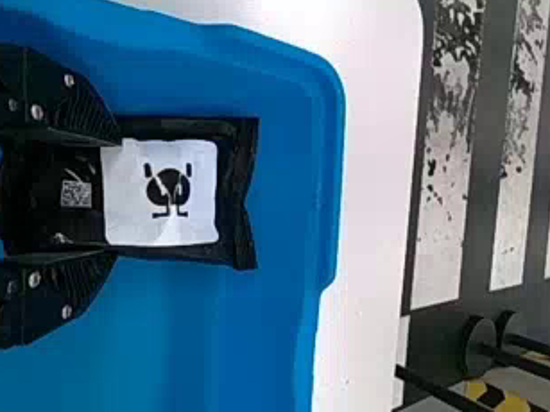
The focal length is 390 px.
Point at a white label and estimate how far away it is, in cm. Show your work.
Position in the image: (201, 151)
Edge pixels: (103, 192), (215, 192)
Apparent size = 215 - 103 = 112 px
Real size: about 6.0 cm
Depth = focal length * real size / apparent size = 390 * 6.0 / 112 = 20.9 cm
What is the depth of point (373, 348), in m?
0.35
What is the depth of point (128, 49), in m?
0.15
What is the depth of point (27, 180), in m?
0.18
